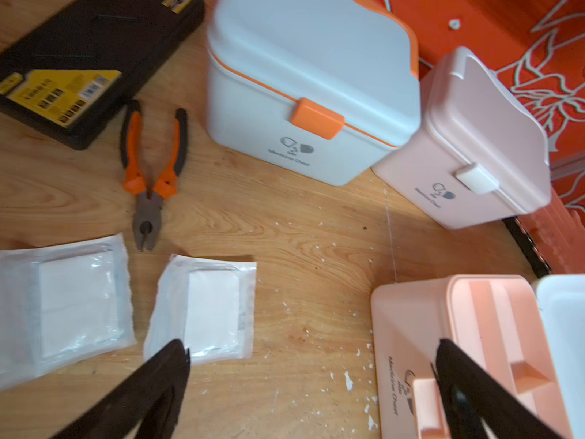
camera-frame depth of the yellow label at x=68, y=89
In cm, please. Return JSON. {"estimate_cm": 25.7}
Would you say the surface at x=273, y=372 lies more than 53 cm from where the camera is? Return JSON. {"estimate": false}
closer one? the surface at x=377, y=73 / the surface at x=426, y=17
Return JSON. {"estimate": "surface at x=377, y=73"}
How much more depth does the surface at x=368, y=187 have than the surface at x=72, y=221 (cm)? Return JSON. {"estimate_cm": 14.2}
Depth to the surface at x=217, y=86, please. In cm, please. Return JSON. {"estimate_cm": 23.2}
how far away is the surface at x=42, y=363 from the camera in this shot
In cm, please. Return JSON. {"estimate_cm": 22.1}
